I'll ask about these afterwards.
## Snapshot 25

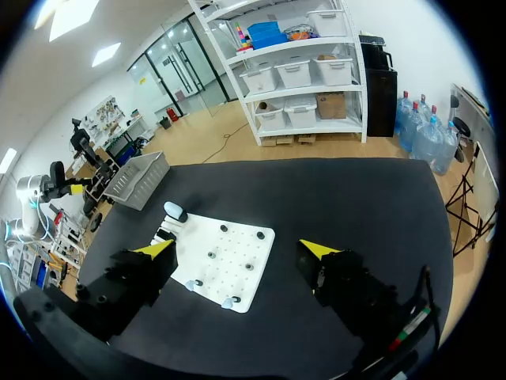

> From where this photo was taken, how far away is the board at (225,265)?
It's roughly 11 in from the lens.
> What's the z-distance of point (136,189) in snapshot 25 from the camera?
That's 19 in.
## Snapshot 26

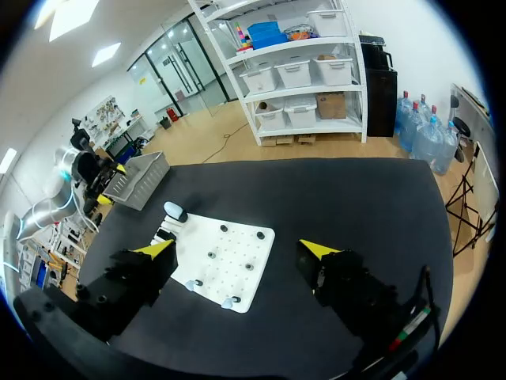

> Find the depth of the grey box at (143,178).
I'd say 20 in.
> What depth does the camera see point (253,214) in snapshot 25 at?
It's 13 in away.
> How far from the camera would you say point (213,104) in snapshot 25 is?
140 in.
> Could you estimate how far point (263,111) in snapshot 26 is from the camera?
59 in from the camera.
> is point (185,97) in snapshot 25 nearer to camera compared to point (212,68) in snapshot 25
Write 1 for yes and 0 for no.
0
